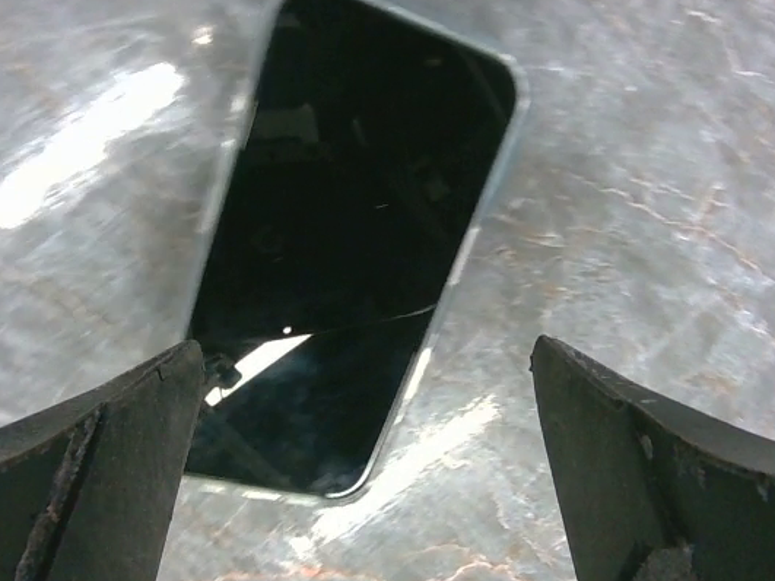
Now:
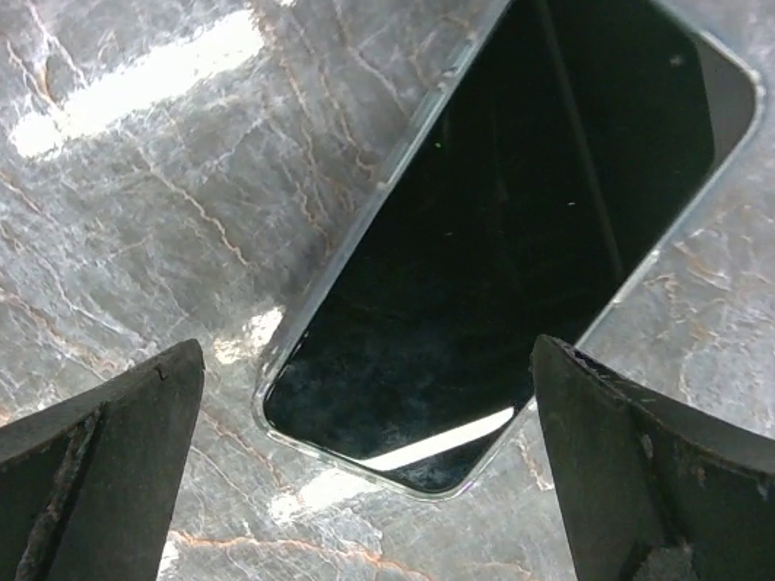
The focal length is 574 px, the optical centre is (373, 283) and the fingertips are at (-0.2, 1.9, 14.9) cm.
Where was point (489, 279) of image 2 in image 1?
[326, 289]
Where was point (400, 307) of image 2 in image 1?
[255, 334]
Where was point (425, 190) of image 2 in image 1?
[246, 224]
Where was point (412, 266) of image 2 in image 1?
[255, 295]
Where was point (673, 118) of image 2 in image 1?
[449, 111]
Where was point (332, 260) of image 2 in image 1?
[183, 306]
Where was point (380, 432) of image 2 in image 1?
[276, 453]
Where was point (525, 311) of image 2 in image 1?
[370, 311]
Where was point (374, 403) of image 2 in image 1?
[260, 428]
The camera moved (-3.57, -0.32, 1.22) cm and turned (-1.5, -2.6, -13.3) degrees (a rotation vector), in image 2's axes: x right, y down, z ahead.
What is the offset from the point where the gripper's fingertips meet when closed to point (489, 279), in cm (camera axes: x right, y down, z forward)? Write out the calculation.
Same point in image 1: (326, 289)
Lens distortion: small
With the camera's turn undone = (326, 289) rotated by (1.5, 2.6, 13.3) degrees = (354, 266)
Parallax in x = 354 - 489 = -135 px
Pixels from centre = 354 - 373 = -19 px
Depth = (focal length * move right - pixels from centre * move ahead) / parallax = (574 * (-3.57) - (-19) * 1.22) / (-135) = (-2049.18 - (-23.18)) / (-135) = -2026 / (-135) = 15.0 cm
Right of the camera = (x - centre x) * depth / focal length = (489 - 373) * 15.0 / 574 = 3.0 cm
Down from the camera = (y - centre y) * depth / focal length = (279 - 283) * 15.0 / 574 = -0.1 cm
Offset = (right, down, depth) - fingertips = (3.0, -0.1, 15.0) - (-0.2, 1.9, 14.9) = (3.2, -2.0, 0.1) cm
Between the fingers? no
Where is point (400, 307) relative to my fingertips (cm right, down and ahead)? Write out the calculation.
Same point in image 1: (255, 334)
Lens distortion: small
With the camera's turn undone = (255, 334) rotated by (1.5, 2.6, 13.3) degrees = (275, 293)
Parallax in x = 275 - 400 = -125 px
Pixels from centre = 275 - 373 = -98 px
Depth = (focal length * move right - pixels from centre * move ahead) / parallax = (574 * (-3.57) - (-98) * 1.22) / (-125) = (-2049.18 - (-119.56)) / (-125) = -1929.62 / (-125) = 15.4 cm
Right of the camera = (x - centre x) * depth / focal length = (400 - 373) * 15.4 / 574 = 0.7 cm
Down from the camera = (y - centre y) * depth / focal length = (307 - 283) * 15.4 / 574 = 0.6 cm
Offset = (right, down, depth) - fingertips = (0.7, 0.6, 15.4) - (-0.2, 1.9, 14.9) = (0.9, -1.3, 0.5) cm
Between the fingers? maybe
